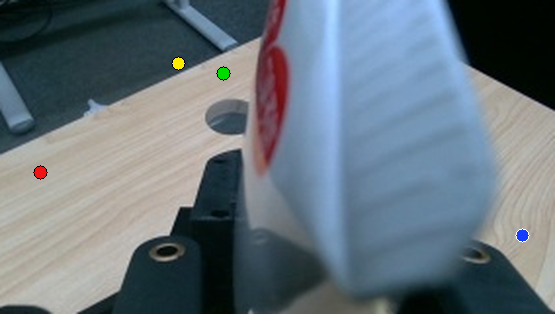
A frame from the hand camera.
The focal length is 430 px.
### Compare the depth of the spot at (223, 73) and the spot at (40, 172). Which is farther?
The spot at (223, 73).

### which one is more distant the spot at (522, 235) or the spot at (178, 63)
The spot at (178, 63).

